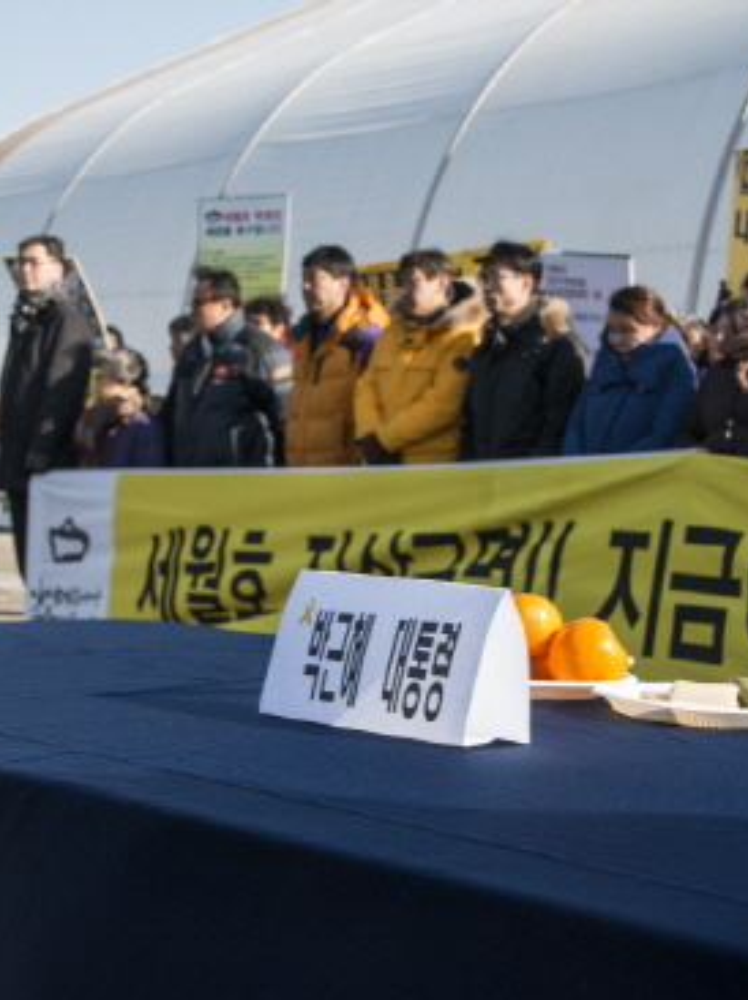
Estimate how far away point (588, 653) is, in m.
2.218
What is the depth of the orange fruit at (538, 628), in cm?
229.5
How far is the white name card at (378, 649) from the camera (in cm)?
190.4
